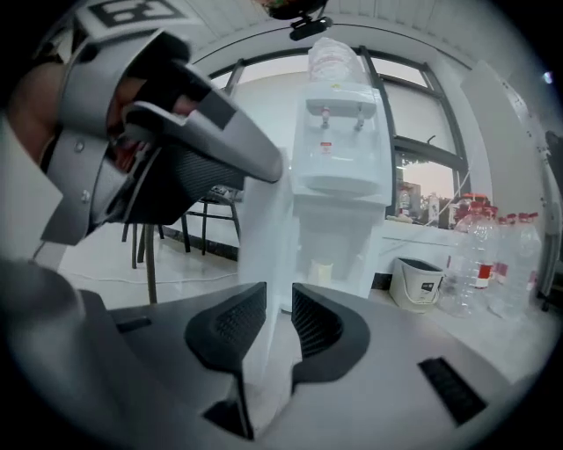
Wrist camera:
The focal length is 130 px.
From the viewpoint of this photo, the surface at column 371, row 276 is 0.348m away.
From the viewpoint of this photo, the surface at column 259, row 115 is 1.136m away.
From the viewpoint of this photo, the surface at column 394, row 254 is 0.562m away.
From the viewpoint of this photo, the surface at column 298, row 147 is 0.369m away.
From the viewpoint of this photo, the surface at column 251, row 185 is 0.123m away.
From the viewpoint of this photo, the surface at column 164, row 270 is 0.511m away.
